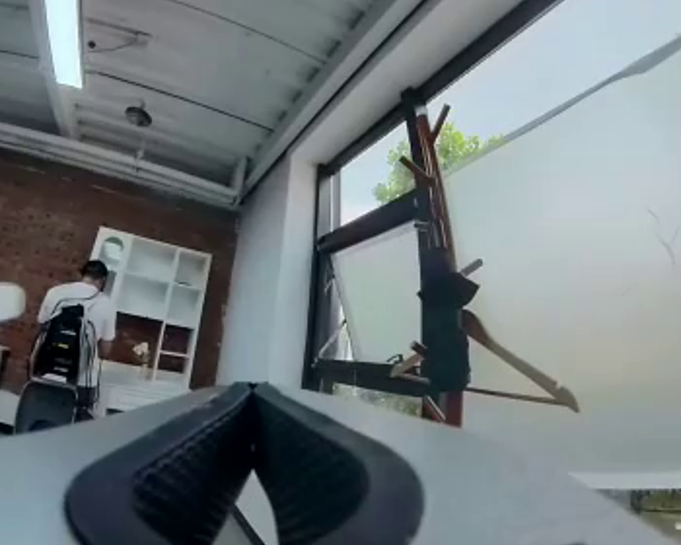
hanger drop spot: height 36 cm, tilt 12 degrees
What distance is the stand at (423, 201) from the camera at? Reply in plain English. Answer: Its depth is about 1.37 m.
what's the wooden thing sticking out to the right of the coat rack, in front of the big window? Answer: it's a wooden clothes hanger.
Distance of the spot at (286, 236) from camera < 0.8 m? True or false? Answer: false
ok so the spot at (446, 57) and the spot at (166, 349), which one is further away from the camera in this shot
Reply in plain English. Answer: It would be the spot at (166, 349).
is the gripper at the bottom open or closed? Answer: the gripper looks closed, with its fingertips touching.
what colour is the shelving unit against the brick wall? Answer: white
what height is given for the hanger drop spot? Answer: the height given for the hanger drop spot is 36 cm.
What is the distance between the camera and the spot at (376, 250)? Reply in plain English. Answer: Somewhere near 1.78 m.
